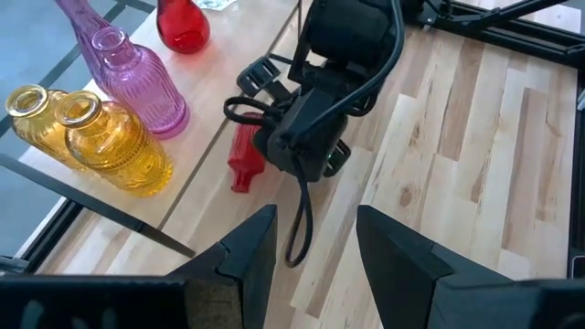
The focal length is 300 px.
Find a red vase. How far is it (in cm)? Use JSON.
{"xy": [181, 19], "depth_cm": 37.8}
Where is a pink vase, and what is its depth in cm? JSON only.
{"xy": [137, 82], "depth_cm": 28.2}
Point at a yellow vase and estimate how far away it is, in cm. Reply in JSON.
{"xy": [111, 143], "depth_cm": 24.7}
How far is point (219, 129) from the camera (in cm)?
36.8
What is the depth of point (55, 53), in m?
1.72
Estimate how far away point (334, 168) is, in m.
0.40
